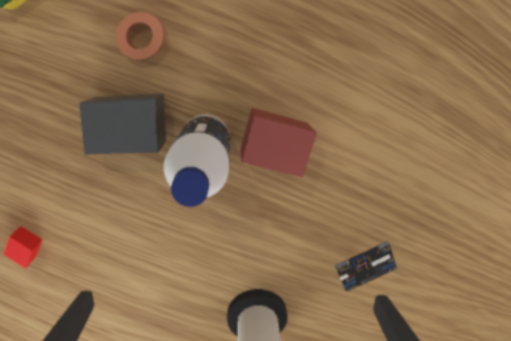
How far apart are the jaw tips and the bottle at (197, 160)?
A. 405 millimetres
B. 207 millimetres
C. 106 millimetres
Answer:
B.
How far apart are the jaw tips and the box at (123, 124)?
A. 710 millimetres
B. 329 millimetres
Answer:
B.
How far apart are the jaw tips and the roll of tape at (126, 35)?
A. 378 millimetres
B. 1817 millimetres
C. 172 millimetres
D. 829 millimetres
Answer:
A.
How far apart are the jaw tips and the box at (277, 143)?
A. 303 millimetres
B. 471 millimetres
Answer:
A.
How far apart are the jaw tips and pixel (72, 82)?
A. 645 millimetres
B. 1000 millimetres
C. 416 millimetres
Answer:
C.
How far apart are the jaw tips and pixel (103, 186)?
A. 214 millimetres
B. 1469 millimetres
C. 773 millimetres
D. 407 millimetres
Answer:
D.
